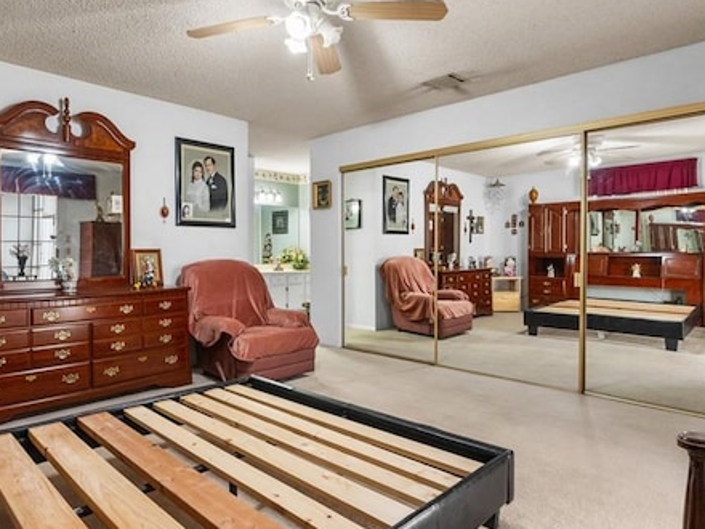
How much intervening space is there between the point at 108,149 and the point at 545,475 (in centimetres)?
382

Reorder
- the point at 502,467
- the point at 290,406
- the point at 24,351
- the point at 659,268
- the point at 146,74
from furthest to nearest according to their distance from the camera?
the point at 659,268, the point at 146,74, the point at 24,351, the point at 290,406, the point at 502,467

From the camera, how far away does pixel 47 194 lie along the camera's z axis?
332 centimetres

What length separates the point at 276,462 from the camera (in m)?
1.52

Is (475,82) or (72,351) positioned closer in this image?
(72,351)

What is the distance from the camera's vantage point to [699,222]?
409 centimetres

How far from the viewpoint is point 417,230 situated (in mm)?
5046

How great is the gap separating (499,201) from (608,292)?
124cm

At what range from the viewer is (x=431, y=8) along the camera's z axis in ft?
7.00

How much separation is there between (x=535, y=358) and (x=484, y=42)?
294 cm

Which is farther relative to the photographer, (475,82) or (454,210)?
(454,210)

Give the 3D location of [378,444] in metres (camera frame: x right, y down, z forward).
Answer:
(0.09, 0.66, 1.74)

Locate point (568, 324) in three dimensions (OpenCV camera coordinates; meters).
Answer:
(1.89, 0.53, 4.45)

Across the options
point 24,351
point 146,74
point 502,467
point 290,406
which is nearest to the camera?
point 502,467

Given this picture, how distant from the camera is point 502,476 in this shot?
60.1 inches

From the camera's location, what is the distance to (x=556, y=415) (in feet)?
11.1

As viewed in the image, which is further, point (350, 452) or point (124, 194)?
point (124, 194)

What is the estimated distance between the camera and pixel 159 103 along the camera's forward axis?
13.4 feet

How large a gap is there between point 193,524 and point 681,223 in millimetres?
4270

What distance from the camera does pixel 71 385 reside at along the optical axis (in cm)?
301

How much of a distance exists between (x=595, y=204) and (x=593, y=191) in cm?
11

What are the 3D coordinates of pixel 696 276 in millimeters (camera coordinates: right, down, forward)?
(2769, 93, 4210)

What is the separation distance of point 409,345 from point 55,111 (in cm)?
402
